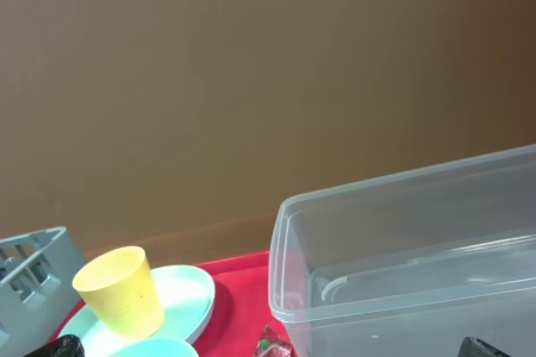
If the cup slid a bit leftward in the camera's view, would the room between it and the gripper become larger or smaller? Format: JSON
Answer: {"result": "larger"}
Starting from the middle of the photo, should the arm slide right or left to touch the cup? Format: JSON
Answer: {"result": "left"}
